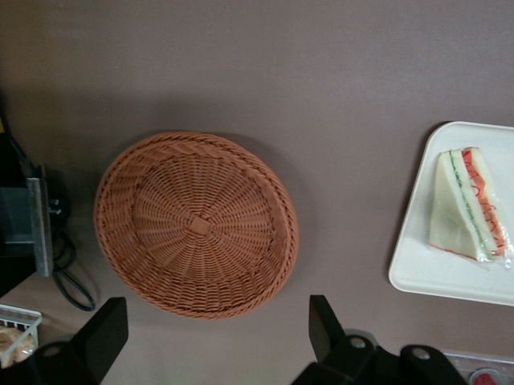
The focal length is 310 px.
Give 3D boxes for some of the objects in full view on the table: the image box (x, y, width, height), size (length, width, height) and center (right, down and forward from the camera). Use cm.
1. brown wicker basket: [95, 132, 204, 186], [28.2, 28.1, 6.0], [-8.5, 5.1, 46.1] cm

